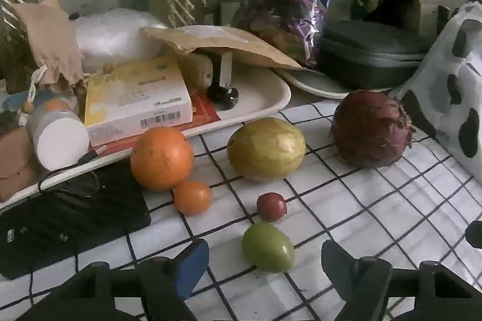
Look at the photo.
Copying the photo's arrangement of the small orange at [192, 198] and the tiny red fruit at [271, 207] onto a shelf, which side would the small orange at [192, 198] occupy, left or right? Return JSON.
Answer: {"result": "left"}
If the column index for the small orange at [192, 198] were accidentally copied from the tiny red fruit at [271, 207], would it be too large or too small, with columns numbered left to right? Return JSON.
Answer: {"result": "too large"}
